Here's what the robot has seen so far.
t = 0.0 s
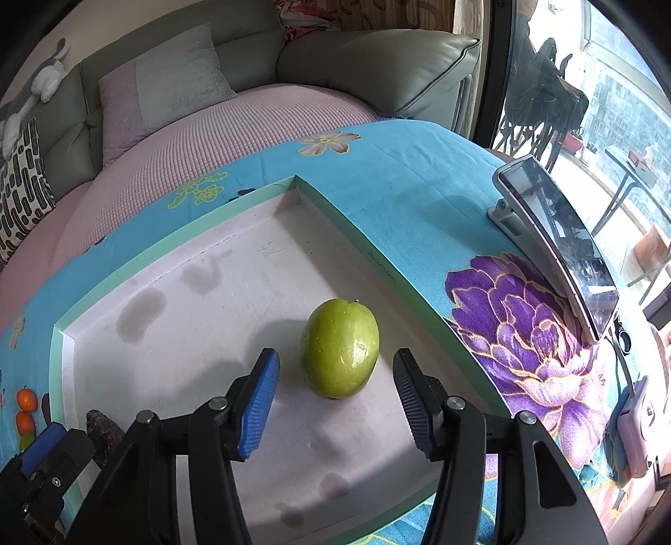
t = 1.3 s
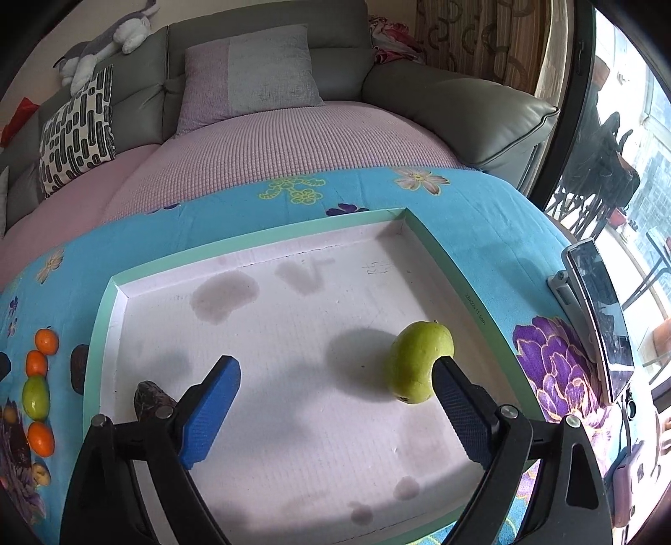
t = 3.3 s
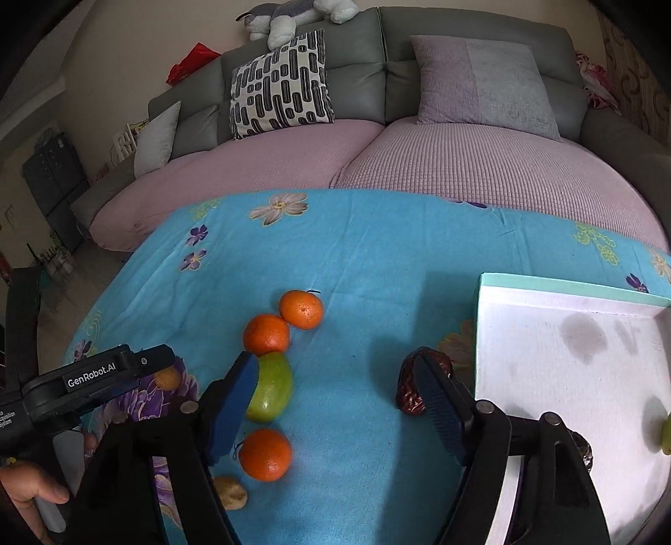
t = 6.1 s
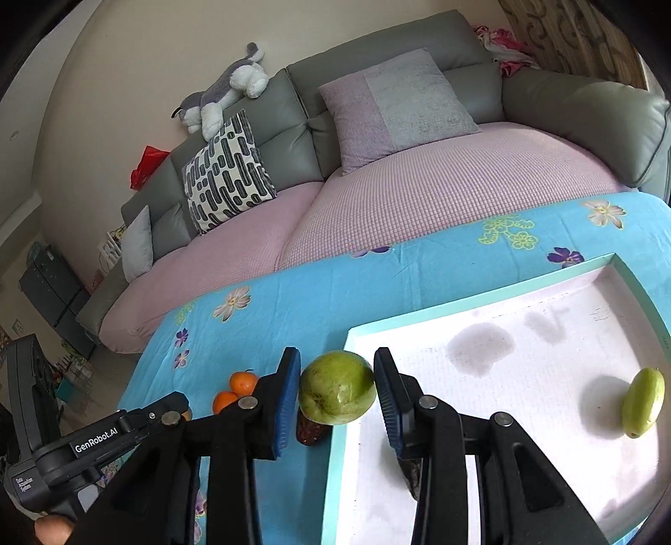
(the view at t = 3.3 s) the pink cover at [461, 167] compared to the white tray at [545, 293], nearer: The white tray.
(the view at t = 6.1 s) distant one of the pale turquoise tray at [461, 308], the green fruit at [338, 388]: The pale turquoise tray.
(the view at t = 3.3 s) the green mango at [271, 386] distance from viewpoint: 151 mm.
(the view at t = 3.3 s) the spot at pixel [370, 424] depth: 146 mm.
